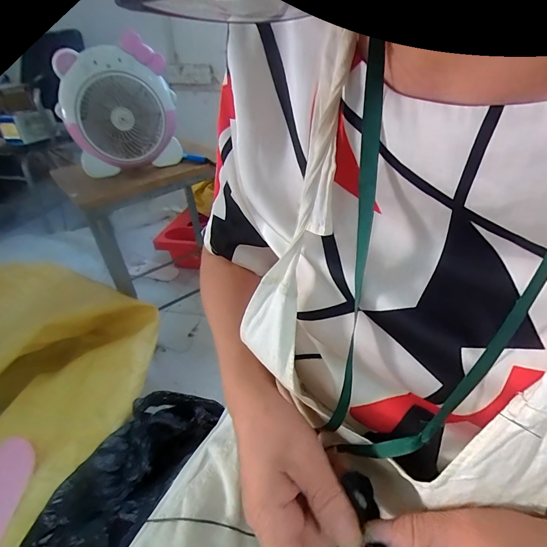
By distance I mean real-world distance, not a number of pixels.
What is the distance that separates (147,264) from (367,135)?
140.8cm

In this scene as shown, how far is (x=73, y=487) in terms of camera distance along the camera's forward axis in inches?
20.35

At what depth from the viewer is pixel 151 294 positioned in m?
1.223

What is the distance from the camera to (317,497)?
0.716 feet

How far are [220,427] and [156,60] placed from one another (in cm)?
84.8

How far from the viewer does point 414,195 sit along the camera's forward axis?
0.183 meters

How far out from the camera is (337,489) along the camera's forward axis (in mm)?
220

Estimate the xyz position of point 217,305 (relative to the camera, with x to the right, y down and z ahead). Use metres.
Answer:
(-0.057, 0.032, 0.353)

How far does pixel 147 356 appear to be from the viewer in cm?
78.3

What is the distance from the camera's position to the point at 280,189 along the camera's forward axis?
245mm

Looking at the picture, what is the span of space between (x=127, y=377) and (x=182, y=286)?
61.7cm

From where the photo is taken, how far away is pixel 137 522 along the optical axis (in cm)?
49.5

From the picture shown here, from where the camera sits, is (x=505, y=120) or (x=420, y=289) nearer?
(x=505, y=120)

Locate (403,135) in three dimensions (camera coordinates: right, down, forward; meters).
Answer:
(0.064, -0.068, 0.172)

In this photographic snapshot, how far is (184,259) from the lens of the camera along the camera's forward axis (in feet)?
4.342

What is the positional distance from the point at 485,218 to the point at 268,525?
0.208 meters

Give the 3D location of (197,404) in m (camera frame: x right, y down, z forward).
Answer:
(-0.162, 0.279, 0.739)

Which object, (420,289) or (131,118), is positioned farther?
(131,118)

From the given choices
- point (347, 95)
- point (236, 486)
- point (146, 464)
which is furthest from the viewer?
point (146, 464)

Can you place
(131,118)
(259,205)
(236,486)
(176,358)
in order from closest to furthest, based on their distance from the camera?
(259,205) < (236,486) < (131,118) < (176,358)

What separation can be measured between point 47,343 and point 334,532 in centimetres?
82.5

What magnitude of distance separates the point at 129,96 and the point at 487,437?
92.6 centimetres

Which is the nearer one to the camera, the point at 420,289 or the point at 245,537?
the point at 420,289
